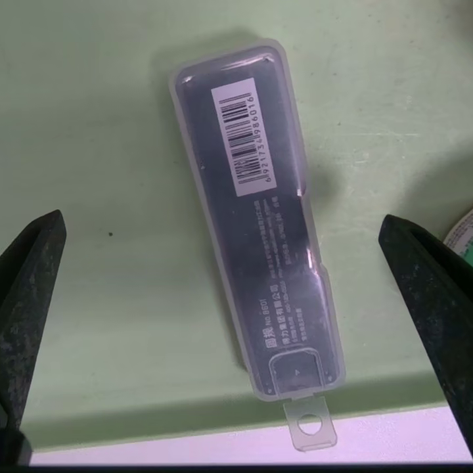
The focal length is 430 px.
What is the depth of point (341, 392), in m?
0.175
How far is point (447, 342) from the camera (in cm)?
8.9
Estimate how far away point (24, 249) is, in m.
0.101
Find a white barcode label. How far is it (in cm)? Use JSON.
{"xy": [234, 96], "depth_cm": 12.7}
